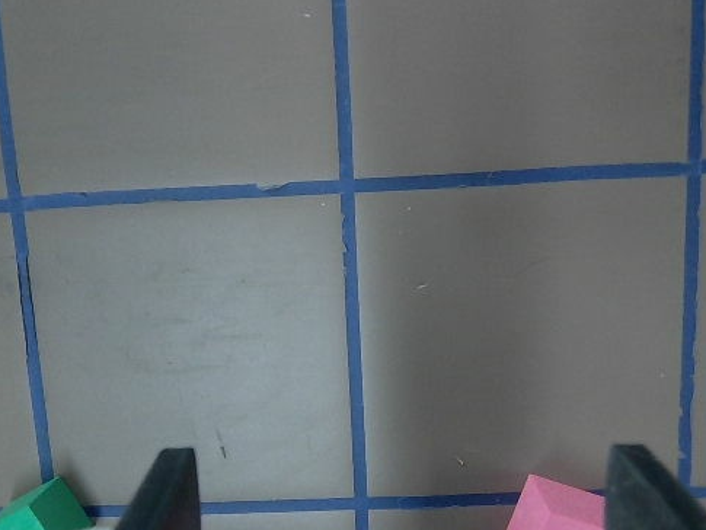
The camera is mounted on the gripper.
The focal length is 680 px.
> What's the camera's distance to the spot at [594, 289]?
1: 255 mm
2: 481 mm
2
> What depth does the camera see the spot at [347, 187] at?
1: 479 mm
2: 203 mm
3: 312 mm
1
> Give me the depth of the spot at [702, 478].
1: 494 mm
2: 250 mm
1
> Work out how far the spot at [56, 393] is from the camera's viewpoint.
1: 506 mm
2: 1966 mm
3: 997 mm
1
